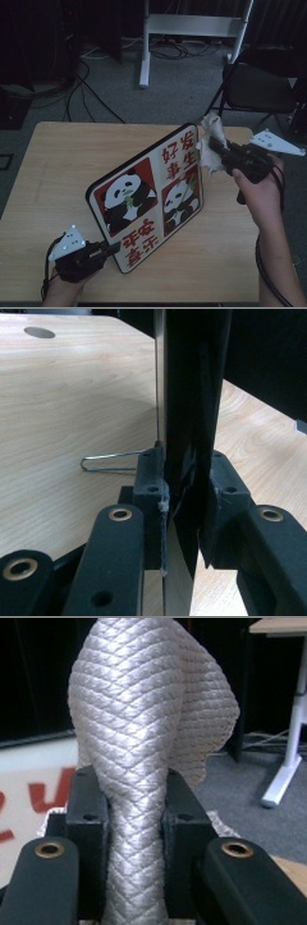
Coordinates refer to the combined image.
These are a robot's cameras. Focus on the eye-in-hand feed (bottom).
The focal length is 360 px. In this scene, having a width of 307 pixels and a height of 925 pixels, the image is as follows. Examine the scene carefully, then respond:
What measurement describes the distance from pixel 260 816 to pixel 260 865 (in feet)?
5.12

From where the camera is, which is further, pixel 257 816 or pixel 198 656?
pixel 257 816

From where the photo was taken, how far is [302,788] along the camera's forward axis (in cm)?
172.7

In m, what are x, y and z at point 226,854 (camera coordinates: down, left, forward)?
(0.016, -0.014, 0.073)

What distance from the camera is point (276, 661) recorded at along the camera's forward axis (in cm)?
174.0

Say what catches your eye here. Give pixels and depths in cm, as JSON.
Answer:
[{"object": "quilted beige cloth", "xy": [146, 747], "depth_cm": 9.0}]

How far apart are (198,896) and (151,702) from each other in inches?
1.84

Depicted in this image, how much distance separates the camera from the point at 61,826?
0.08m

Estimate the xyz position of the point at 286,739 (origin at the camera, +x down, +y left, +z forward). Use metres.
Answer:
(-0.163, -0.672, 1.994)

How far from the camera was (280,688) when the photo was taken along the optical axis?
72.20 inches

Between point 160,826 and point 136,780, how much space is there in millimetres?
12

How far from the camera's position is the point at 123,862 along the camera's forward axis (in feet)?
0.27

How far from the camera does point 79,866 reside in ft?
0.23

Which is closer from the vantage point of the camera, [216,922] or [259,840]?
[216,922]

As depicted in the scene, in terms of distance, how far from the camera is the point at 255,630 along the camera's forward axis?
1.31 meters

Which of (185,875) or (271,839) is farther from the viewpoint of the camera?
(271,839)

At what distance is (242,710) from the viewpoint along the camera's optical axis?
5.323 ft

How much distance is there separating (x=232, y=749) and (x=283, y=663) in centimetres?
44.0
